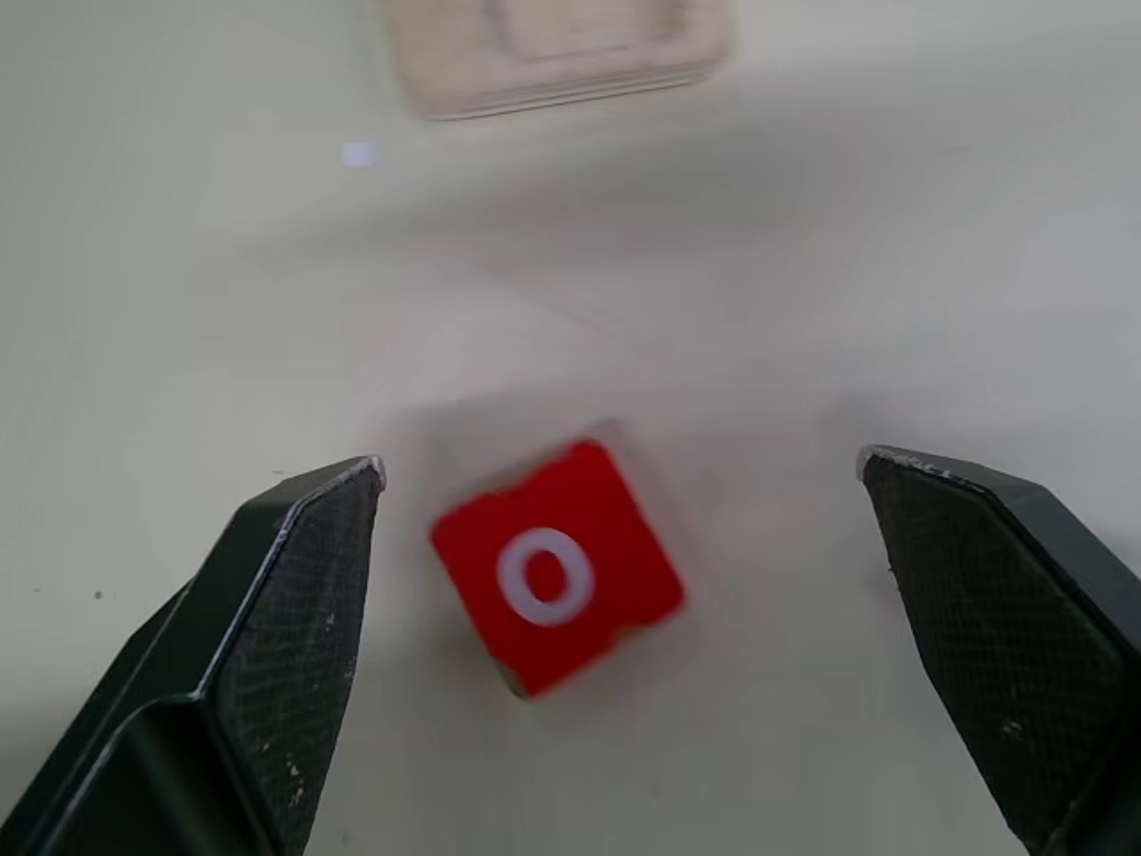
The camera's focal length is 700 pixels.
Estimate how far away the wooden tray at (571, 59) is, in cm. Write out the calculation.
True span: about 5.7 cm
Edges: (394, 59), (722, 59)
Span in pixels = 722 - 394 = 328 px
Distance = focal length * true span / span in pixels = 700 * 5.7 / 328 = 12.2 cm
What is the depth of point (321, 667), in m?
0.07
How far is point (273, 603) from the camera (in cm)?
6.6
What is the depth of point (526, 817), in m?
0.10
